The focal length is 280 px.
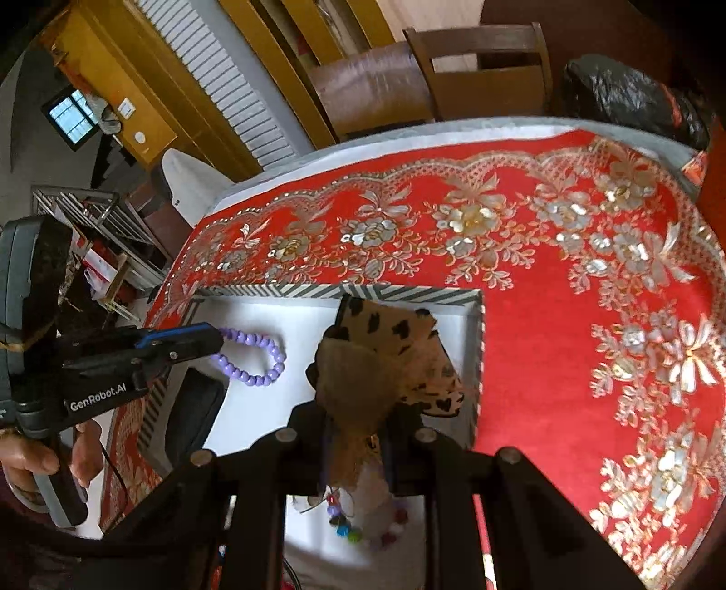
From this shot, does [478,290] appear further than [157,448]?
No

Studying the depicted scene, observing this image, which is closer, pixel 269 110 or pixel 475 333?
pixel 475 333

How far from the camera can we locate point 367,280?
26.3cm

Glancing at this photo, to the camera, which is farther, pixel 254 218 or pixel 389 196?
pixel 254 218

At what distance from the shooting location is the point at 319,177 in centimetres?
40.9

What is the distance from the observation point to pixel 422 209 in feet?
0.928

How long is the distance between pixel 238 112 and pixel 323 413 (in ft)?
3.744

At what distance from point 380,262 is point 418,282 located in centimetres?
4.7

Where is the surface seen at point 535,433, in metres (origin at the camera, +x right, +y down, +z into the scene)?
(0.123, 0.081, 0.142)

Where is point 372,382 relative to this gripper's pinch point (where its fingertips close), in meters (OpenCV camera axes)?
(0.006, -0.012, -0.036)

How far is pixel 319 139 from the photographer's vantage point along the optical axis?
900 millimetres

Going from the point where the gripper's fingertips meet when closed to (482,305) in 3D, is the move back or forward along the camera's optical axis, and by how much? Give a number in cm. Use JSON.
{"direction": "forward", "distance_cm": 3.6}

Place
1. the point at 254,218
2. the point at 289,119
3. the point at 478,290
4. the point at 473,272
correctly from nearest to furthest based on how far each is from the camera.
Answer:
1. the point at 478,290
2. the point at 473,272
3. the point at 254,218
4. the point at 289,119

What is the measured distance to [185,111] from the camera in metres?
0.727

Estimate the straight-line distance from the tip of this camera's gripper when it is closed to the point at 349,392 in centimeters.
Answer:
3.7

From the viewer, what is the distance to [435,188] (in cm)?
29.3

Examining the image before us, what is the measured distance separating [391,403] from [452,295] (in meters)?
0.115

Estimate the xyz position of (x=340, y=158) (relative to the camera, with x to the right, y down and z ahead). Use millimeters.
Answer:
(-18, -257, 418)

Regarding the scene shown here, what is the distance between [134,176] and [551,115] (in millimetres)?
3805

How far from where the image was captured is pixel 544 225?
0.697 feet

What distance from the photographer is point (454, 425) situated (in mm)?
165

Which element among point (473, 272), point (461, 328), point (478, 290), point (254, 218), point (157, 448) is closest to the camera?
point (478, 290)

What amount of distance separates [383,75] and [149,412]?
93.5cm

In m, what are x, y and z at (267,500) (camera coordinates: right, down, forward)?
(-0.019, 0.044, 0.051)

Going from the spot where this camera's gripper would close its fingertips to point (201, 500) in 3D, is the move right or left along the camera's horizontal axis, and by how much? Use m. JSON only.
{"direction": "left", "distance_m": 0.037}

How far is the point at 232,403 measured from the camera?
0.249 metres

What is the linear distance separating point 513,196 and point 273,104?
1.004 meters
